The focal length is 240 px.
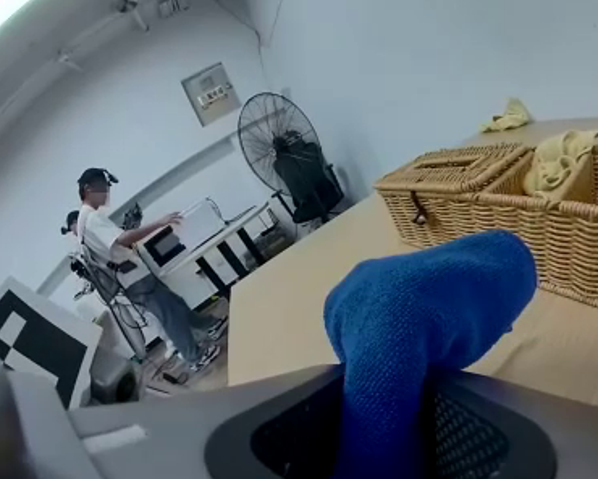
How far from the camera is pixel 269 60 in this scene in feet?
8.170

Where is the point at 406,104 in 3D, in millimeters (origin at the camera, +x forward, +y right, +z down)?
(1073, 500, -705)

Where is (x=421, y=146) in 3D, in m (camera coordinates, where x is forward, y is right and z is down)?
(1.138, 0.616, -0.511)

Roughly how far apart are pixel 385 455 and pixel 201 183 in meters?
3.003

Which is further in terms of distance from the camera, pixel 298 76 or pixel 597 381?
pixel 298 76

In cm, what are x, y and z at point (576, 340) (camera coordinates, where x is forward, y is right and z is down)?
(8.7, 18.3, 7.2)

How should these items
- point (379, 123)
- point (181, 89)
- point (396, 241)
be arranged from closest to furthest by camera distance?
point (396, 241) → point (379, 123) → point (181, 89)

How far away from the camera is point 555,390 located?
7.8 cm

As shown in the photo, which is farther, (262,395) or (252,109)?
(252,109)

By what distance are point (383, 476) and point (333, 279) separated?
311 millimetres

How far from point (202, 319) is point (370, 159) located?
6.384 feet

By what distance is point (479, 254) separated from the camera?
80mm

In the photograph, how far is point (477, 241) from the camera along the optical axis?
0.084m

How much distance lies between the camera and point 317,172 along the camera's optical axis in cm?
222.2

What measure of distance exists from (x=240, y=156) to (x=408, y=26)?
2269mm

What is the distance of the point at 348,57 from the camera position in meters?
1.294

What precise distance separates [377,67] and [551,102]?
36.22 inches

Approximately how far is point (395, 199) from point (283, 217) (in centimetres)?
259.8

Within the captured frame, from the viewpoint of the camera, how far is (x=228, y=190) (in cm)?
283.6

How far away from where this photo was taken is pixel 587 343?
0.258 feet

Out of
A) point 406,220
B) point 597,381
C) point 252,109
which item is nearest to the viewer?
point 597,381

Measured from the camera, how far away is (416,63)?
86.3cm
